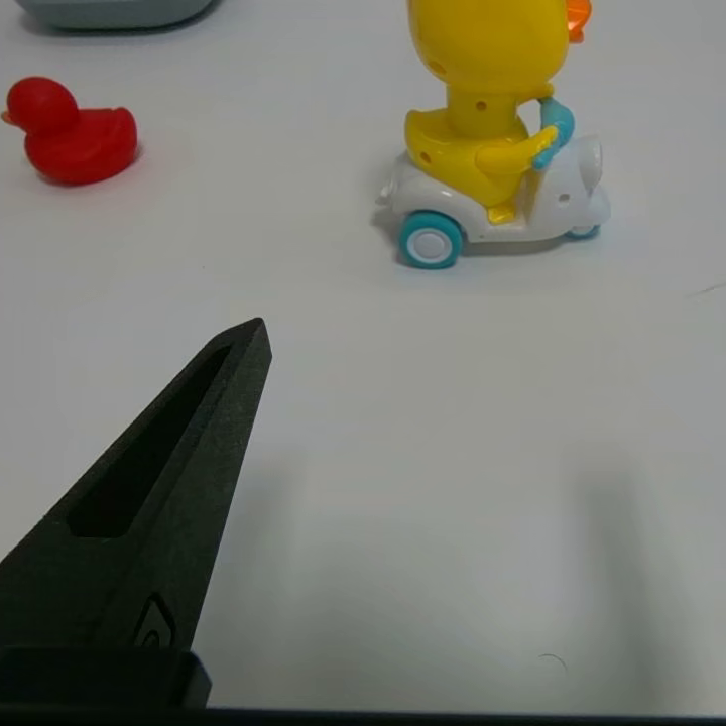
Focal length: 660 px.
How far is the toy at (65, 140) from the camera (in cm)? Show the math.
True size: about 3.6 cm
Edges: (50, 179), (78, 108)
Size in the image = sqrt((78 - 50)^2 + (179 - 108)^2) = 76 px
Depth = focal length * true size / size in the image = 660 * 3.6 / 76 = 31.3 cm
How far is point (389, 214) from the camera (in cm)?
28.9
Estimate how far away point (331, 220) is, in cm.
28.6
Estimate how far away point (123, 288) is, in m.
0.260
